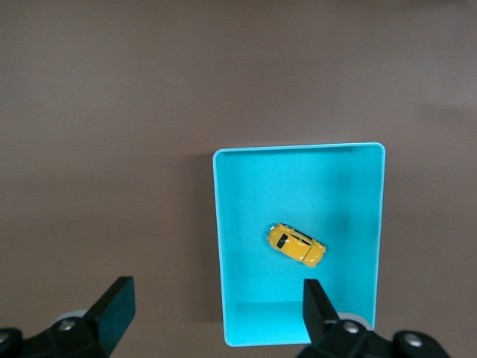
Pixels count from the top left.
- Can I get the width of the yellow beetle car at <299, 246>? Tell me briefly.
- Approximately 47 mm.
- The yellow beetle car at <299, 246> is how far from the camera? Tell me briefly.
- I'd estimate 499 mm.
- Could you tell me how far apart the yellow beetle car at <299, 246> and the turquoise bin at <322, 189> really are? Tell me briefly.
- They're about 108 mm apart.
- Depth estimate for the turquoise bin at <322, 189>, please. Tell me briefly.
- Roughly 513 mm.
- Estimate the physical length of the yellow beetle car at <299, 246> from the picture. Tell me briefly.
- 101 mm end to end.
